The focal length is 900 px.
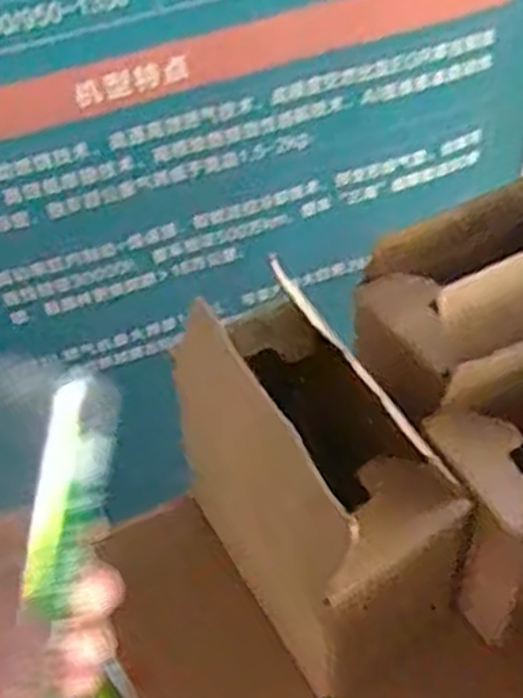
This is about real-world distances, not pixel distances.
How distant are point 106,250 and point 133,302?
0.068 m

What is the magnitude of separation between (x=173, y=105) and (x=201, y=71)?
1.38 inches

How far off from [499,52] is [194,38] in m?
0.295

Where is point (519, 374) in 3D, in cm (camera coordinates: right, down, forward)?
(14.9, 1.6, 51.7)

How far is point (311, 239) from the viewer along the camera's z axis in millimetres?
928

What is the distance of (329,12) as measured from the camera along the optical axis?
78.9cm

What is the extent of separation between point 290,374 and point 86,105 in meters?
0.315

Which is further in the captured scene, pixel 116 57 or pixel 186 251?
pixel 186 251

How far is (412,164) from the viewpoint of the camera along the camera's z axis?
91.5 centimetres

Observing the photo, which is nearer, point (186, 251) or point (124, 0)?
point (124, 0)

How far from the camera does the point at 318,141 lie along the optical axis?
86.0 cm

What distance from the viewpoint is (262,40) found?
0.781 m

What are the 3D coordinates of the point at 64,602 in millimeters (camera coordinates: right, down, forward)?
(-74, 95, 326)

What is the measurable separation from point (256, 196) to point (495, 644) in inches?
19.10

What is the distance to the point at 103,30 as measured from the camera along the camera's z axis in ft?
2.408

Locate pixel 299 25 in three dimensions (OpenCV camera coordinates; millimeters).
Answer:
(32, -257, 786)

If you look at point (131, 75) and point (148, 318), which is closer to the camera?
point (131, 75)

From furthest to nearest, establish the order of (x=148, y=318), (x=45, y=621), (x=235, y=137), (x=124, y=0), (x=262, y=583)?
1. (x=148, y=318)
2. (x=235, y=137)
3. (x=124, y=0)
4. (x=262, y=583)
5. (x=45, y=621)

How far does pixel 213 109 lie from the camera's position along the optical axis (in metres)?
0.799

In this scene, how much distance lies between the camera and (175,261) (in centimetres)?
88.7

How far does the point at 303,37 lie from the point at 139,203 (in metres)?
0.194

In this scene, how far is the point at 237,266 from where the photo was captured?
915mm

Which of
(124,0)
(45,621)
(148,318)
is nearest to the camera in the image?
(45,621)
